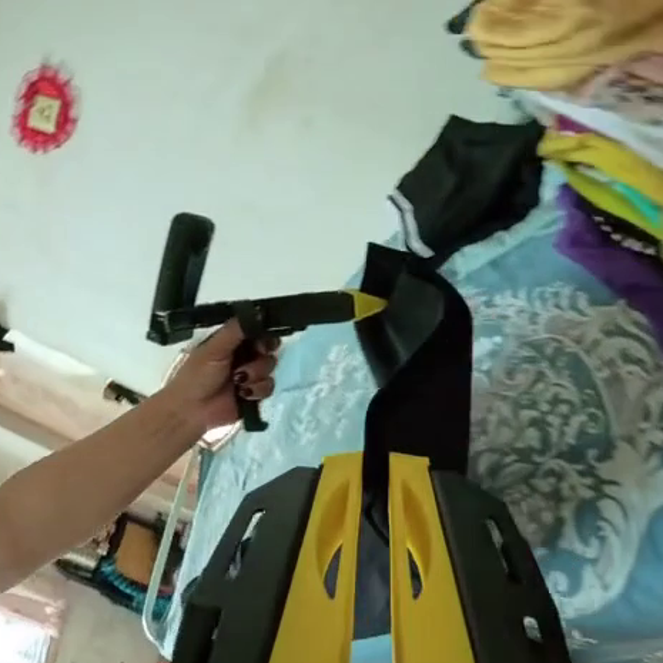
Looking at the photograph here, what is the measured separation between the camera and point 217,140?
46.34 inches

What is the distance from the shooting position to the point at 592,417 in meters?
0.344

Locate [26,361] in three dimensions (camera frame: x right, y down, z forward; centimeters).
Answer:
(-178.3, 3.4, 203.1)

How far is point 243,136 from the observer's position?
1.163 meters

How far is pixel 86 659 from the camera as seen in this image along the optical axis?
2.402m

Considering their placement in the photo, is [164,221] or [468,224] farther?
[164,221]

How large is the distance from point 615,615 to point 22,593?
13.850 ft

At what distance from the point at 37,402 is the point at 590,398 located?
9.782 feet

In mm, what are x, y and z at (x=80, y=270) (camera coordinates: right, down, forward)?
(-1006, -310, 1512)

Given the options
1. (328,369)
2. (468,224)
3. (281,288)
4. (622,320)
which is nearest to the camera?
(622,320)

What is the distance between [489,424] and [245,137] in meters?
1.082

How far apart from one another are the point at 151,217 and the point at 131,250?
0.169 m

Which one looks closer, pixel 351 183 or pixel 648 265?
pixel 648 265

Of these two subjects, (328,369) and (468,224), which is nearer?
(468,224)

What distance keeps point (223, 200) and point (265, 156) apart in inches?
8.10

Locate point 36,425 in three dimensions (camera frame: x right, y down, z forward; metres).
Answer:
(-2.181, 0.508, 2.495)

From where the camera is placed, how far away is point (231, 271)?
1.455 metres

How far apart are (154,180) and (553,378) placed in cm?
131.3

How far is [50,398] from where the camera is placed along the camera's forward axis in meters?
2.244

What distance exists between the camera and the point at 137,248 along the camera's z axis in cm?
143.7

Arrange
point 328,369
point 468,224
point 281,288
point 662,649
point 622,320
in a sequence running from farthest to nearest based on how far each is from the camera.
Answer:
point 281,288, point 328,369, point 468,224, point 622,320, point 662,649

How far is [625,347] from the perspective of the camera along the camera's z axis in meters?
0.359

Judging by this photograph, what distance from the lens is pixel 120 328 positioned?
5.561 ft
